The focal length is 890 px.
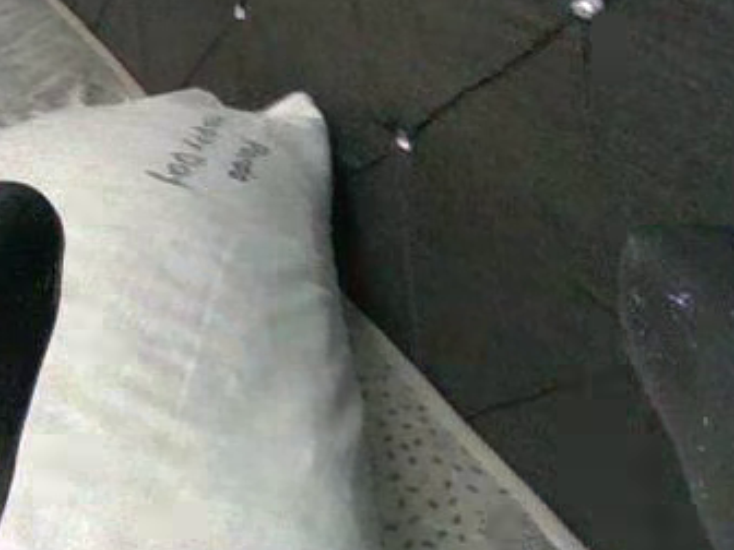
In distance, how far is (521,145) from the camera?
619 millimetres

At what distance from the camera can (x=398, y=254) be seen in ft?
2.427

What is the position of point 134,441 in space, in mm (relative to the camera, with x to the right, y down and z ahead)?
(-109, 77, 414)

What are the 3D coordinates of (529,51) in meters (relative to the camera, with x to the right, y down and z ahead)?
(0.109, -0.152, 0.597)

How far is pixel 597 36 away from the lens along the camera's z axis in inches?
21.77

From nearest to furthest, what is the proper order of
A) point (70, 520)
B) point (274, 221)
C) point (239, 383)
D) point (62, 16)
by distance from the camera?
point (70, 520), point (239, 383), point (274, 221), point (62, 16)

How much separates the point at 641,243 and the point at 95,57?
44.29 inches

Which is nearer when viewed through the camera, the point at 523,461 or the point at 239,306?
the point at 239,306

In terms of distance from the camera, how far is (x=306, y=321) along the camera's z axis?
53.8cm

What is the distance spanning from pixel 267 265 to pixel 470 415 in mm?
233

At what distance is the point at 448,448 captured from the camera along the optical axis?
2.243 ft

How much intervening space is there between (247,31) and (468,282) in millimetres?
363

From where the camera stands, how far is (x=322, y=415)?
0.476 m

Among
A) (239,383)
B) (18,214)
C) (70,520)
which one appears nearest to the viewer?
(18,214)

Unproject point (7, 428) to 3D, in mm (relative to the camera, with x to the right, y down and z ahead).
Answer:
(-36, 15, 86)

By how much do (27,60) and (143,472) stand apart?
2.712ft

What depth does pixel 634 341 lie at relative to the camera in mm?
105

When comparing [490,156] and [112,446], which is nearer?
[112,446]

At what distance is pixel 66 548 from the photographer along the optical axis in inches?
14.84

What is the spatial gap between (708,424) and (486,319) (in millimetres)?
588

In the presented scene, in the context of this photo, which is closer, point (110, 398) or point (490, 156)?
point (110, 398)

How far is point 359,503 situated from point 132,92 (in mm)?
755

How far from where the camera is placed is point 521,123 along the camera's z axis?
24.23 inches
